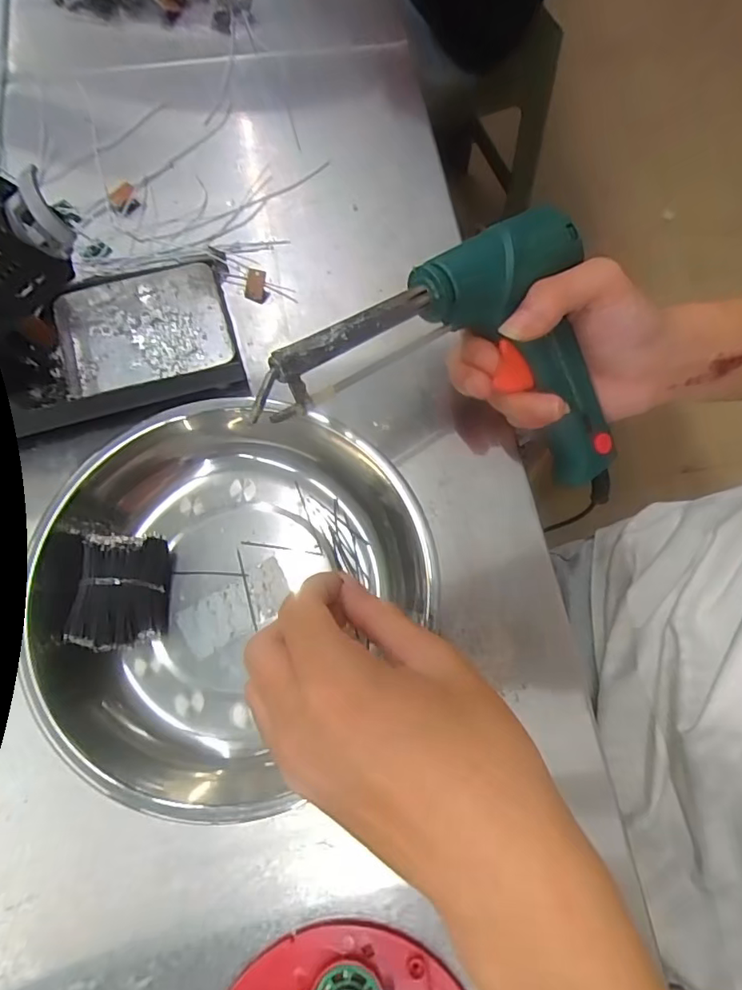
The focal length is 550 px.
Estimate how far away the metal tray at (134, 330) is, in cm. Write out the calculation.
Edges: (59, 346), (226, 308)
Actual size ≈ 10.1 cm
Size in pixels = √((226 - 59)² + (346 - 308)²) = 171 px
Depth = focal length × actual size / size in pixels = 550 × 10.1 / 171 = 32.5 cm
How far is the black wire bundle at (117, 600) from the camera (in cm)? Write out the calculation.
Edges: (114, 535), (114, 650)
Actual size ≈ 5.7 cm
Size in pixels = 650 - 535 = 115 px
Depth = focal length × actual size / size in pixels = 550 × 5.7 / 115 = 27.3 cm
